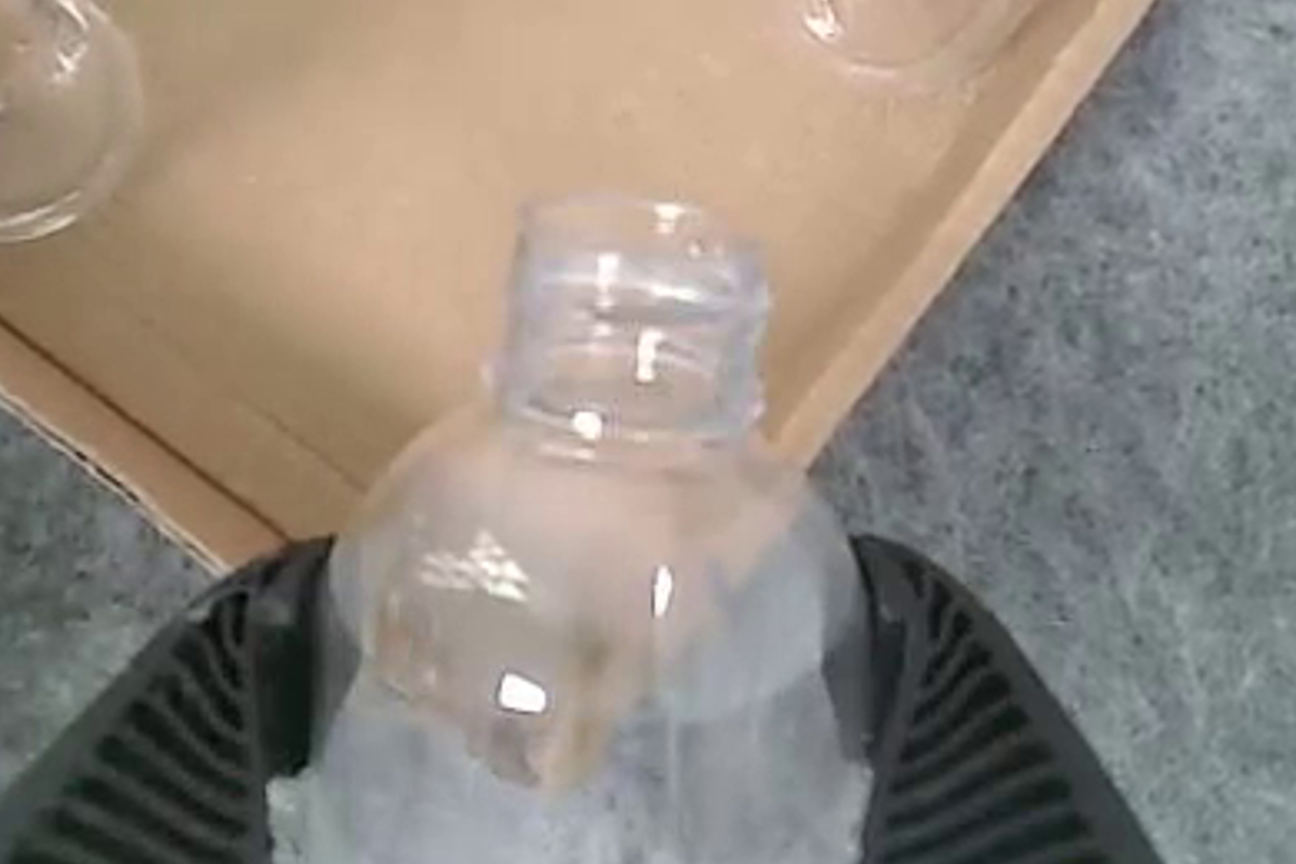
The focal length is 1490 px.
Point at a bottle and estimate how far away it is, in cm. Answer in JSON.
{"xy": [589, 792], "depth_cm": 11.8}
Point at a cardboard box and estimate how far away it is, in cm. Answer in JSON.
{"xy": [506, 21], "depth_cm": 22.2}
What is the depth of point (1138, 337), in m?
0.222
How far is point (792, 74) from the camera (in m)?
0.222
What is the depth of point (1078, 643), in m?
0.214
